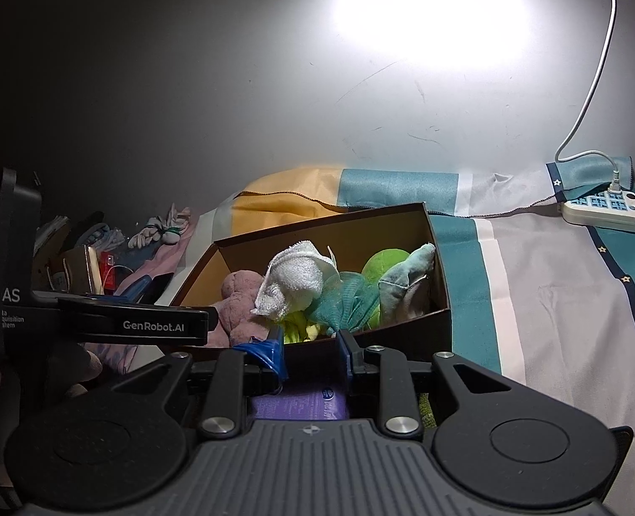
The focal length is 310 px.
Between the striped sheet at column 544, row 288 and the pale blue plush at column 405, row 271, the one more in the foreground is the pale blue plush.
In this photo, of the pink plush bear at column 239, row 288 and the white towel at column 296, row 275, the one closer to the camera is the white towel.
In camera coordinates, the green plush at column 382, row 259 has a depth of 37.8 cm.
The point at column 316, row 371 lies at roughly 27.5 cm from the camera.
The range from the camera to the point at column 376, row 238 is 43.5 cm.
